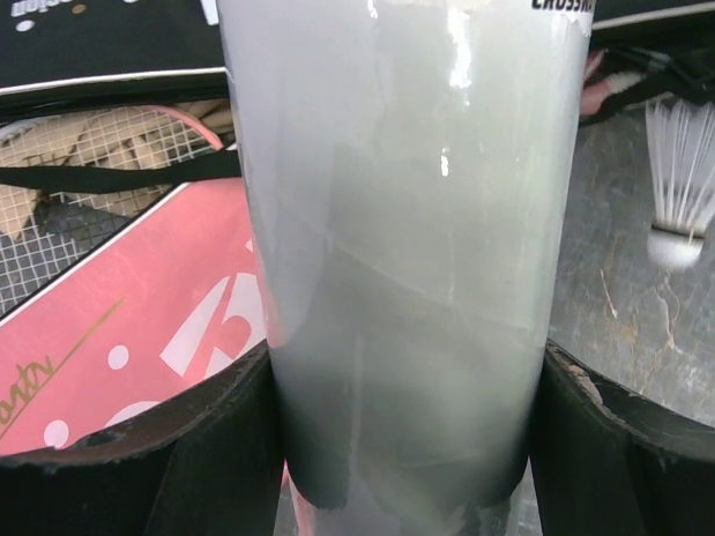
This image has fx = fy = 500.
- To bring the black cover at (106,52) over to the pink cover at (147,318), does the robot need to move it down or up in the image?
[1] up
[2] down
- [2]
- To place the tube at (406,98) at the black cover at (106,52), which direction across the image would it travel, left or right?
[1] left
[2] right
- [1]
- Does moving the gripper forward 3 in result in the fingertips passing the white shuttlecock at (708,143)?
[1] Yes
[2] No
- [2]
